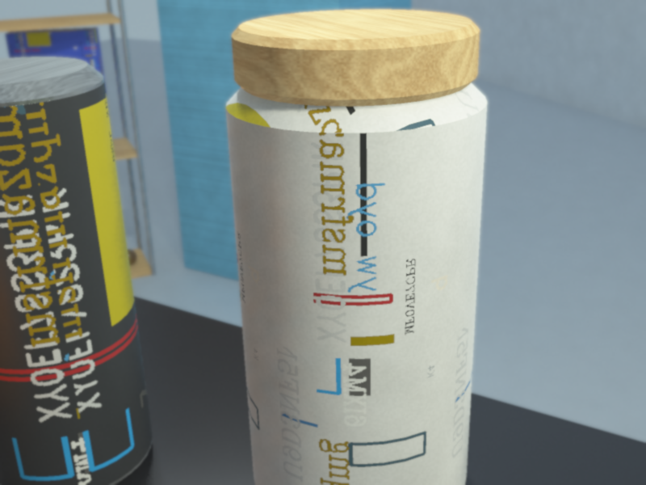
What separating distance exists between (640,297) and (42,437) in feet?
5.78

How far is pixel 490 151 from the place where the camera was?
291.3cm

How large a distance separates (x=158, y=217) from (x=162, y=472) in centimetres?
214.6

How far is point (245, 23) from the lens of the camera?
202mm

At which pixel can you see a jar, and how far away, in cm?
(358,242), 18.5 cm

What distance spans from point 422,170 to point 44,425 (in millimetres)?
139

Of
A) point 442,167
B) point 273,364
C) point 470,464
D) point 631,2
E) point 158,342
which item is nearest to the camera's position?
point 442,167

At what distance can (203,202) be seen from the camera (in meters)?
1.89

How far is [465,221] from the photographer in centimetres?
19.7

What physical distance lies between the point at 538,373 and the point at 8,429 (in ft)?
4.54

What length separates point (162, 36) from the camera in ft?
5.83

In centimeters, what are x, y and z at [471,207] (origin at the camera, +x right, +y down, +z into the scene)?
(3.8, -0.9, 19.8)

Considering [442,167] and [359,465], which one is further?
[359,465]

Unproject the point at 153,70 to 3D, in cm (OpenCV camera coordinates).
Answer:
(-103.2, -104.2, 469.3)

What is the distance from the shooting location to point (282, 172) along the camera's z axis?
18.4 cm

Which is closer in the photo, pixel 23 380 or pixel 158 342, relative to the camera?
pixel 23 380

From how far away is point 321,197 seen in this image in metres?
0.18

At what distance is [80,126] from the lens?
0.691 feet
